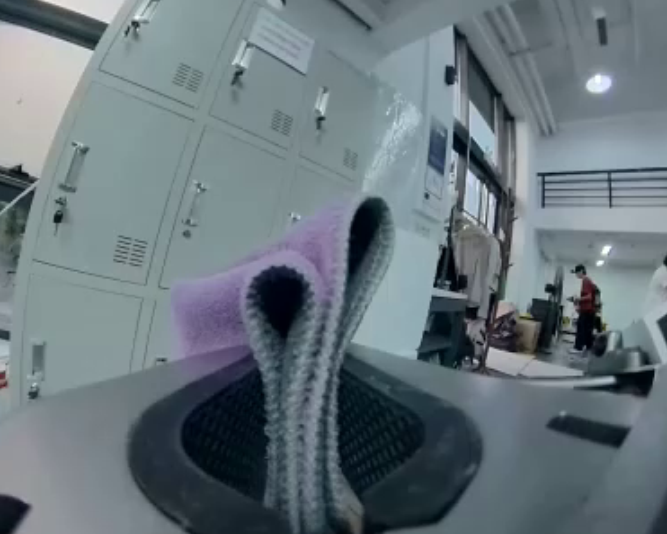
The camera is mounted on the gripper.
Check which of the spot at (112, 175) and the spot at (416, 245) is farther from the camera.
The spot at (416, 245).
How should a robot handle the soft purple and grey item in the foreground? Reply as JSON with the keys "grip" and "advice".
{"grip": "gentle pinch", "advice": "Pinch several layers together so it does not unfold, and lift it slowly without snagging it."}
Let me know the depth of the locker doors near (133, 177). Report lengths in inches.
18.7 inches.
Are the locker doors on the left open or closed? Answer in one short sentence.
The locker doors are closed.
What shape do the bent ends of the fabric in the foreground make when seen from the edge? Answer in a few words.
Rounded, teardrop-like loops
